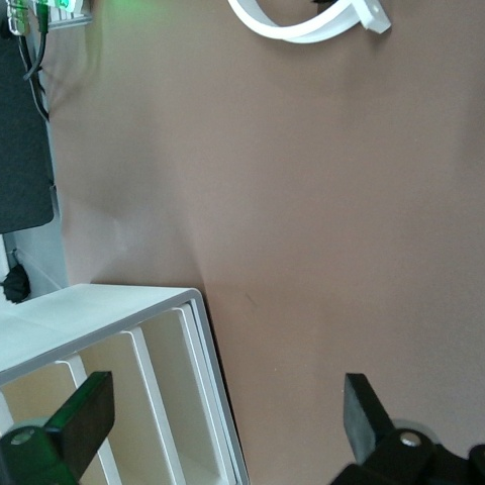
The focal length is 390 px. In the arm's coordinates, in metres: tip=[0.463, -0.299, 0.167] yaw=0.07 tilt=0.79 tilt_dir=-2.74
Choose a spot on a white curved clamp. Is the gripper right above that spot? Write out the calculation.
White curved clamp: pixel (269, 29)
Going straight down, the gripper lands at: (402, 275)
Offset right in the image: about -0.105 m
Offset up in the image: about 0.171 m
Image right, in the arm's axes = (cos(yaw), sin(yaw)) = (cos(0.07), sin(0.07)) = (0.998, 0.070)
Image up, in the arm's axes = (-sin(yaw), cos(yaw)) = (-0.070, 0.998)
Move = offset right * image right + offset up * image up = -0.105 * (0.998, 0.070) + 0.171 * (-0.070, 0.998) = (-0.117, 0.163) m
New position = tip + move = (0.463, -0.299) + (-0.117, 0.163) = (0.346, -0.136) m
Length of the move = sqrt((-0.117)^2 + 0.163^2) = 0.201 m
Lined up (within 0.02 m)? 0.201 >= 0.02, so no
